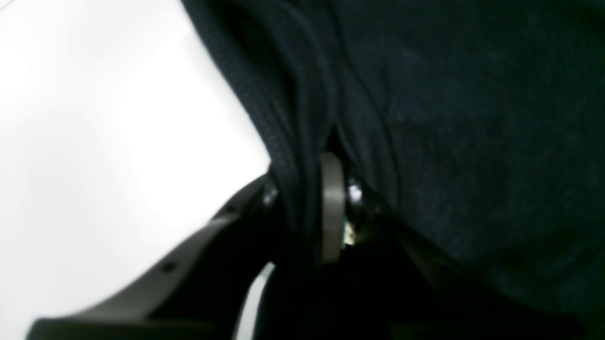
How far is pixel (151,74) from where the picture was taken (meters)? around 0.147 meters
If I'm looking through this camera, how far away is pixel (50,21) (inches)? around 6.0 inches
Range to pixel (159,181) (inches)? around 6.4 inches
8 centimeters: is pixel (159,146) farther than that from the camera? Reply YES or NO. YES
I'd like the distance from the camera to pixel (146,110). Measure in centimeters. around 15.3 centimeters
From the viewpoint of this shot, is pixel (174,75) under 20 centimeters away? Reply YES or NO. YES
